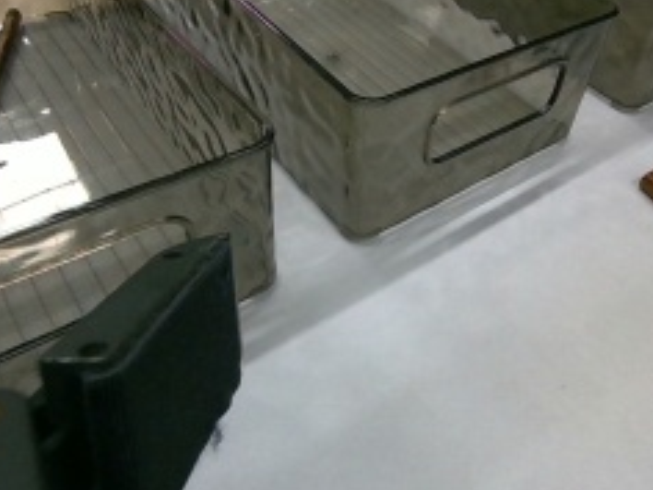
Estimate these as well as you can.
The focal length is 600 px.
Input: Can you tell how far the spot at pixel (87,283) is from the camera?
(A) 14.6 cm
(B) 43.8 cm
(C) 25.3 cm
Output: C
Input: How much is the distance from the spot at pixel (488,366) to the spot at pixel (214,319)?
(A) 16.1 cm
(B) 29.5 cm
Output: A
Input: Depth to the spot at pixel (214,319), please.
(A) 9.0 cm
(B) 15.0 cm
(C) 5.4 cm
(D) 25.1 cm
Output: A
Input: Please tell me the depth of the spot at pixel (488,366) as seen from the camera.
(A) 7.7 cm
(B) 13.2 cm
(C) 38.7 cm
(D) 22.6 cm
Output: D
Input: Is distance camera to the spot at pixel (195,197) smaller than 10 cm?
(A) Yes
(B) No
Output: B
